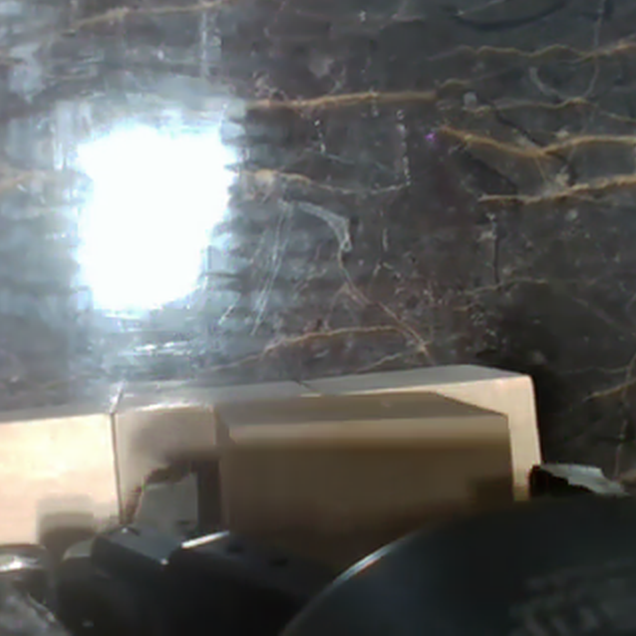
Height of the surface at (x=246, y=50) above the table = 0.0 cm
